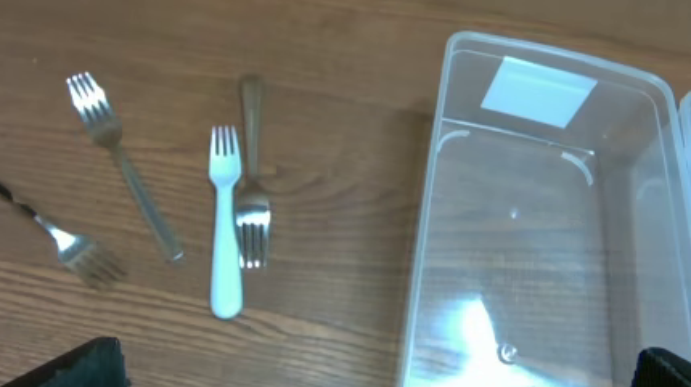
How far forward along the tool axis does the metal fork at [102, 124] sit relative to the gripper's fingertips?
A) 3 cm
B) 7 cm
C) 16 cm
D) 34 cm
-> D) 34 cm
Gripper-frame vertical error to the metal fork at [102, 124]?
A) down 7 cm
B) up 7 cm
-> A) down 7 cm
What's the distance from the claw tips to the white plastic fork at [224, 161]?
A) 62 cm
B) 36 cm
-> B) 36 cm
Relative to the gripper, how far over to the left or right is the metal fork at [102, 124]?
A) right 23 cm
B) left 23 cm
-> B) left 23 cm
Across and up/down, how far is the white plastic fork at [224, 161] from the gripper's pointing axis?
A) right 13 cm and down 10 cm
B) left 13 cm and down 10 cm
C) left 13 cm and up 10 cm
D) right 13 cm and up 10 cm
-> B) left 13 cm and down 10 cm
